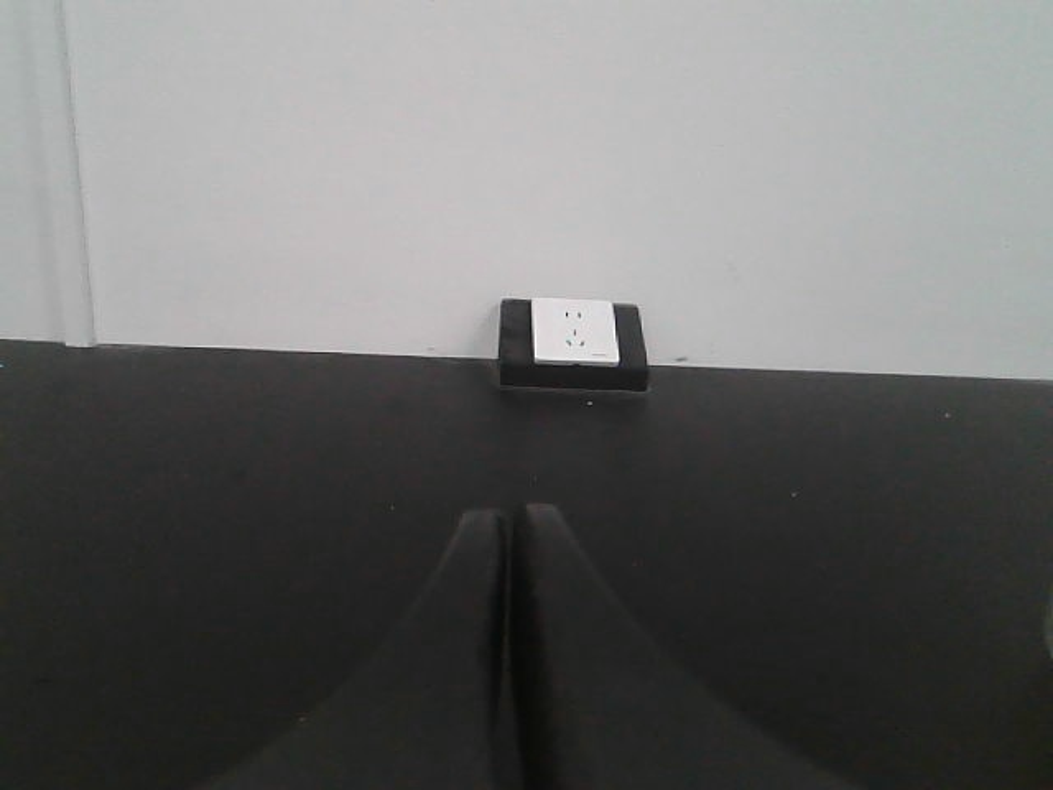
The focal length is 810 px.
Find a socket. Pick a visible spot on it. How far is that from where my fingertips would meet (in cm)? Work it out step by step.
Where the fingertips would meet: at (511, 560), depth ~ 12.0 cm
Socket: at (576, 333), depth ~ 81.7 cm
Forward = object depth - fingertip depth = 81.7 - 12.0 = 69.7 cm
Right of the fingertips ~ 6.7 cm
Down from the fingertips ~ -5.4 cm
Distance = sqrt(forward**2 + right**2 + down**2) = sqrt(69.7**2 + 6.7**2 + (-5.4)**2) = 70.2 cm
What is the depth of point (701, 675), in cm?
40.7
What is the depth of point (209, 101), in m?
0.78
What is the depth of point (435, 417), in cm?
70.5
